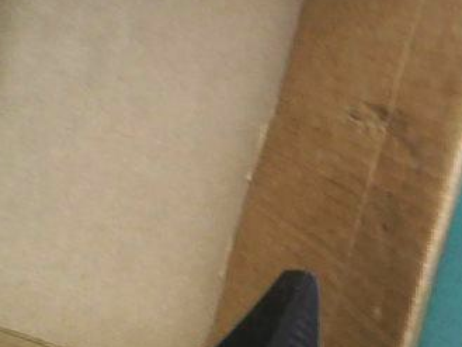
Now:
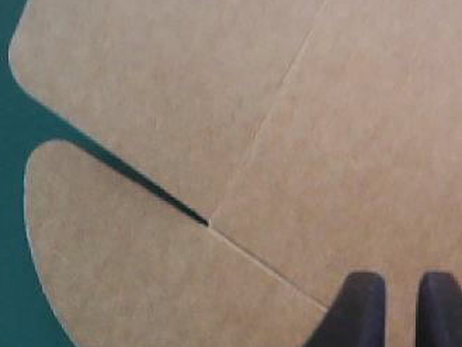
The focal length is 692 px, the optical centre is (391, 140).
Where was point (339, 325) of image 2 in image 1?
on the gripper
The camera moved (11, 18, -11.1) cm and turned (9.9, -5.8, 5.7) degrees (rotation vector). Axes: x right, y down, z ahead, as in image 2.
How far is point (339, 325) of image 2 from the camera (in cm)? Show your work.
In image 1: it moves with the camera, so can't triangulate
Estimated depth ≈ 9.7 cm
